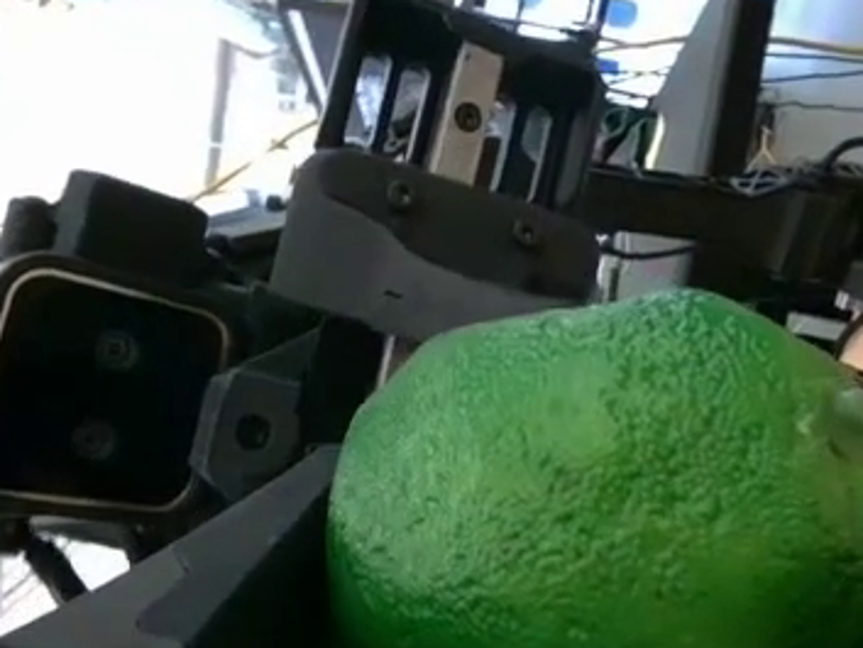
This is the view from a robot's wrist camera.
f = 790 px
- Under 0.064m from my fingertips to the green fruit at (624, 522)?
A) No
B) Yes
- B) Yes
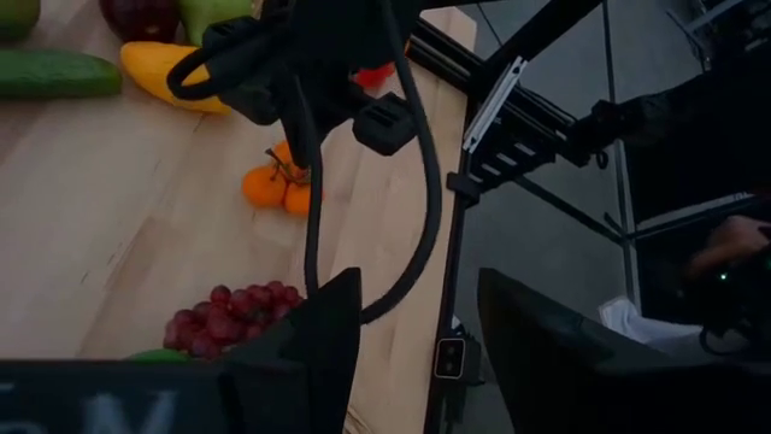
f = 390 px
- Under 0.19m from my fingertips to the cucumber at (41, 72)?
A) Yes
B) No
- B) No
